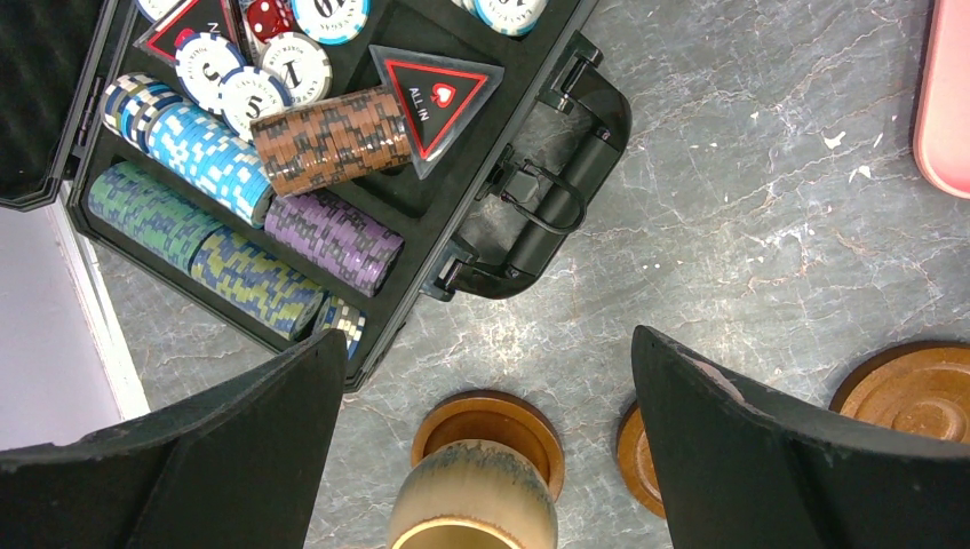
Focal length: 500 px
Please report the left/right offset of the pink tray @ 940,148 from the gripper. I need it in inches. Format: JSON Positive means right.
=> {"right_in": 9.7}
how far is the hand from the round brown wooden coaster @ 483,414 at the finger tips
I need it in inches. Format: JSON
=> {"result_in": 8.0}
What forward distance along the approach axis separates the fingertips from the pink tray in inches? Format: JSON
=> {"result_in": 5.6}
